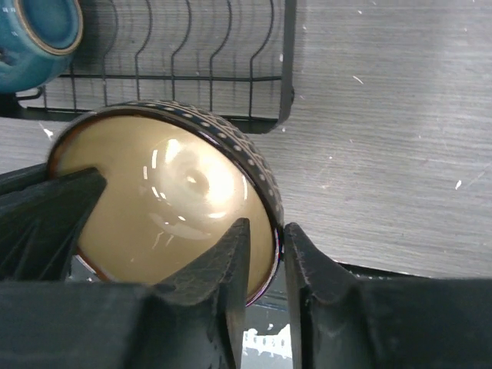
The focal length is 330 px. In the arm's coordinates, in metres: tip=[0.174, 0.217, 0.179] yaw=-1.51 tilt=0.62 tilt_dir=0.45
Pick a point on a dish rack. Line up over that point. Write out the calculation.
Dish rack: at (201, 53)
Going straight down, the gripper lands at: (266, 228)
Offset right in the image ~ -0.105 m
Offset up in the image ~ 0.089 m
Image right, in the arm's axes = (cos(yaw), sin(yaw)) = (cos(-1.51), sin(-1.51)) = (0.061, -0.998)
Image up, in the arm's axes = (-sin(yaw), cos(yaw)) = (0.998, 0.061)
Move = offset right * image right + offset up * image up = -0.105 * (0.061, -0.998) + 0.089 * (0.998, 0.061) = (0.082, 0.110) m
Target = tip + move = (0.174, 0.217) + (0.082, 0.110) = (0.256, 0.327) m
Distance to move = sqrt(0.082**2 + 0.110**2) = 0.137 m
Lined up before moving (within 0.02 m)? 0.137 >= 0.02, so no
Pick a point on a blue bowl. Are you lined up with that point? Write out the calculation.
Blue bowl: at (14, 36)
Going straight down, the gripper lands at: (266, 228)
Offset right in the image ~ -0.196 m
Offset up in the image ~ 0.094 m
Image right, in the arm's axes = (cos(yaw), sin(yaw)) = (cos(-1.51), sin(-1.51)) = (0.061, -0.998)
Image up, in the arm's axes = (-sin(yaw), cos(yaw)) = (0.998, 0.061)
Move = offset right * image right + offset up * image up = -0.196 * (0.061, -0.998) + 0.094 * (0.998, 0.061) = (0.082, 0.201) m
Target = tip + move = (0.174, 0.217) + (0.082, 0.201) = (0.256, 0.418) m
Distance to move = sqrt(0.082**2 + 0.201**2) = 0.217 m
Lined up (within 0.02 m)? 0.217 >= 0.02, so no
